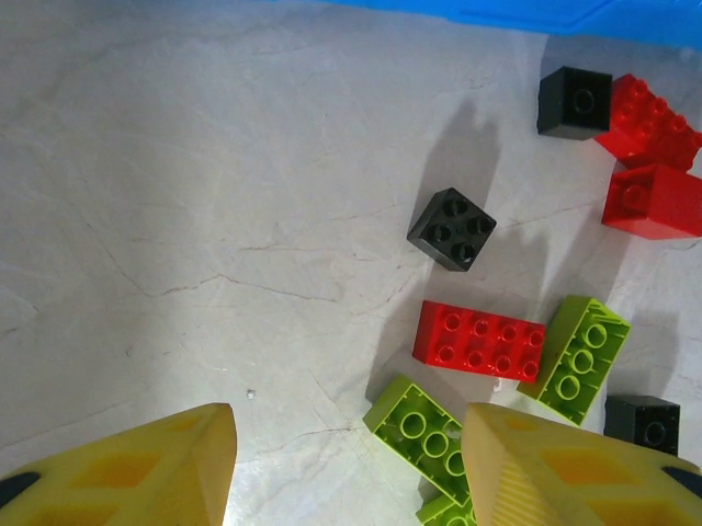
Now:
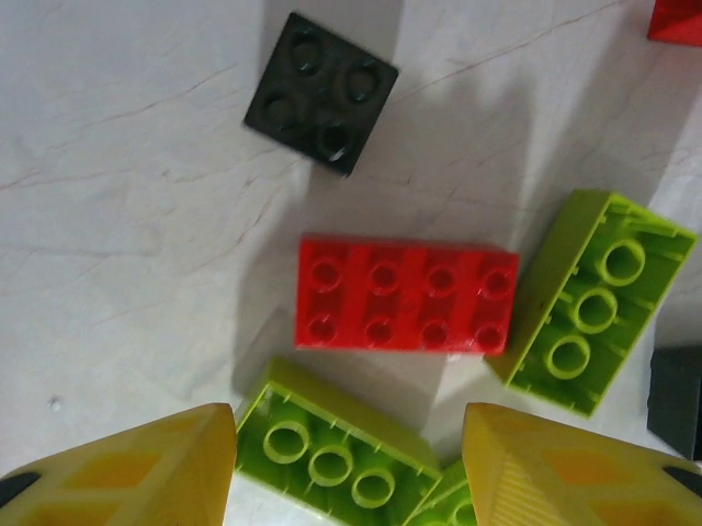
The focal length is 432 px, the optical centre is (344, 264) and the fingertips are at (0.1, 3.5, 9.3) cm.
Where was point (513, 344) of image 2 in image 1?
[539, 377]
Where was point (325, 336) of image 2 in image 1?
[447, 359]
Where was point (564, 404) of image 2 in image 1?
[565, 416]
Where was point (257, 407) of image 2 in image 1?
[404, 398]
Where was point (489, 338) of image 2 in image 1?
[530, 369]
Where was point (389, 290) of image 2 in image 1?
[482, 335]
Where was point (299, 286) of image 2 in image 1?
[435, 328]
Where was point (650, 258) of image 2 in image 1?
[609, 335]
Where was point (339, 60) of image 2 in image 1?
[472, 213]
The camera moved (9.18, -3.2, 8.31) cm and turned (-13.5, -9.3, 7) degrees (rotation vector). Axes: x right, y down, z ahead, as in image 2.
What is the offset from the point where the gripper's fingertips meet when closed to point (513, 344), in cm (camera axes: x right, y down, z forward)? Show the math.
In image 1: (539, 377)
Lens distortion: small
Corrected for the turn = (539, 377) rotated by (13.5, 9.3, -7) degrees = (631, 248)
Disparity in x = 631 - 513 = 118 px
Pixels from centre = 631 - 344 = 287 px
Depth = (focal length · move right - pixels from centre · move ahead) / disparity = (432 · 9.18 - 287 · 8.31) / 118 = (3965.76 - 2384.97) / 118 = 1580.79 / 118 = 13.4 cm
Right of the camera = (x - centre x) · depth / focal length = (513 - 344) · 13.4 / 432 = 5.2 cm
Down from the camera = (y - centre y) · depth / focal length = (344 - 264) · 13.4 / 432 = 2.5 cm
Offset = (right, down, depth) - fingertips = (5.2, 2.5, 13.4) - (0.1, 3.5, 9.3) = (5.1, -1.0, 4.1) cm
Between the fingers? no
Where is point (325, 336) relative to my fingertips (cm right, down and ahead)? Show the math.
In image 1: (447, 359)
Lens distortion: small
Corrected for the turn = (447, 359) rotated by (13.5, 9.3, -7) degrees = (527, 240)
Disparity in x = 527 - 325 = 202 px
Pixels from centre = 527 - 344 = 183 px
Depth = (focal length · move right - pixels from centre · move ahead) / disparity = (432 · 9.18 - 183 · 8.31) / 202 = (3965.76 - 1520.73) / 202 = 2445.03 / 202 = 12.1 cm
Right of the camera = (x - centre x) · depth / focal length = (325 - 344) · 12.1 / 432 = -0.5 cm
Down from the camera = (y - centre y) · depth / focal length = (336 - 264) · 12.1 / 432 = 2.0 cm
Offset = (right, down, depth) - fingertips = (-0.5, 2.0, 12.1) - (0.1, 3.5, 9.3) = (-0.6, -1.5, 2.8) cm
Between the fingers? no
